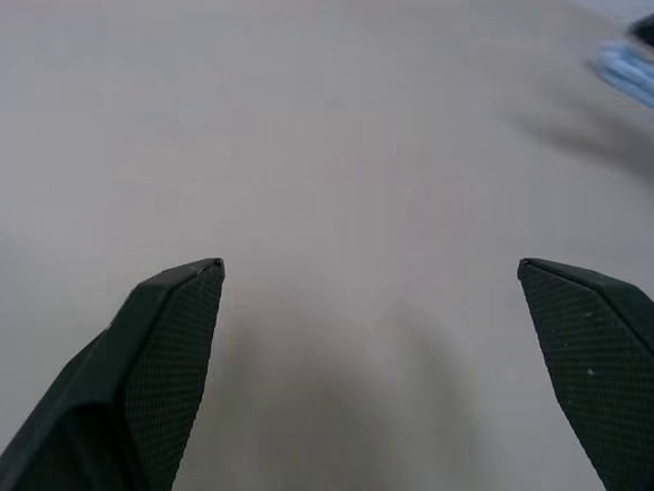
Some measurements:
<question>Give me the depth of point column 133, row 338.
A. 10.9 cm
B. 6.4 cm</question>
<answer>B. 6.4 cm</answer>
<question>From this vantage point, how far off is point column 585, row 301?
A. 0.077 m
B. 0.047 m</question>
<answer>A. 0.077 m</answer>
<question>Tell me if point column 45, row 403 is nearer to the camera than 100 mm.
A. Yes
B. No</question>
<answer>A. Yes</answer>
